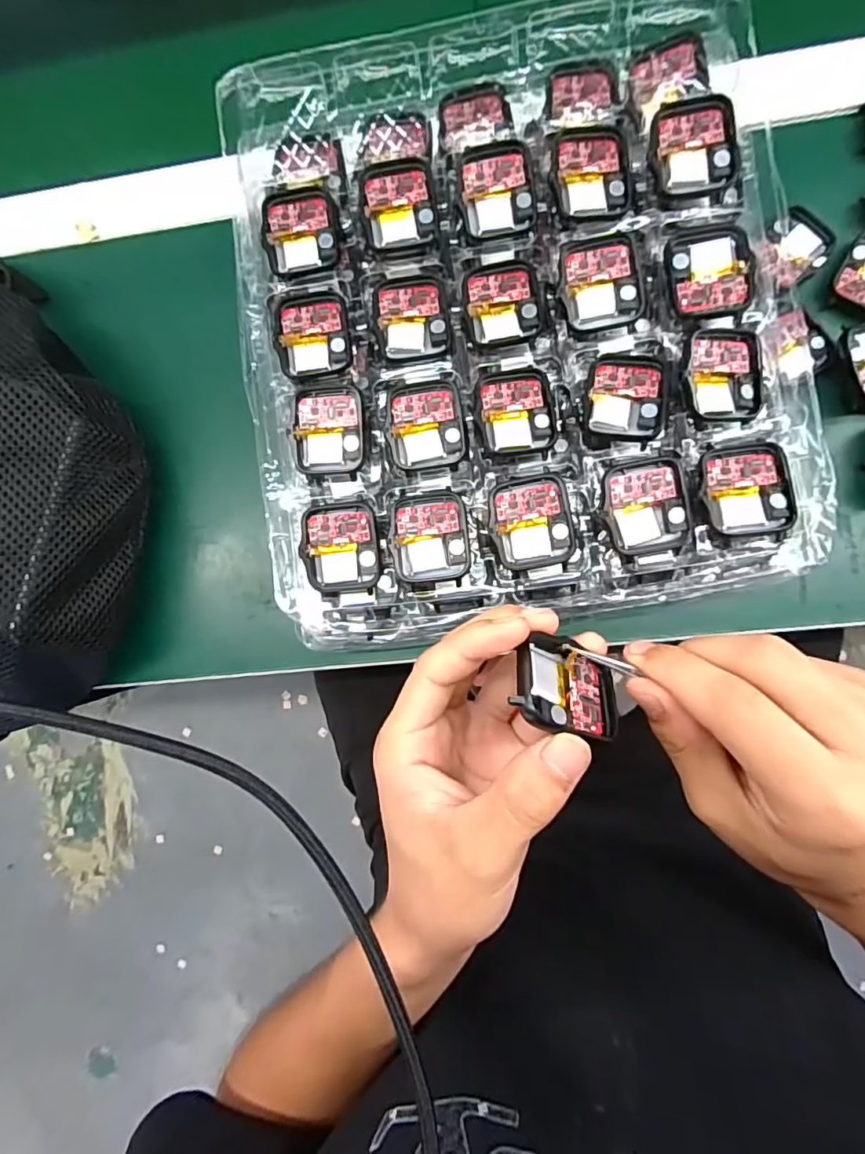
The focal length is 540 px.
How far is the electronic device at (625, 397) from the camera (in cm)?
25.9
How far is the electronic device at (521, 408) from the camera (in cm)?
26.6
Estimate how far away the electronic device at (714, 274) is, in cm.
25.5
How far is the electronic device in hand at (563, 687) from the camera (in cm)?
20.1
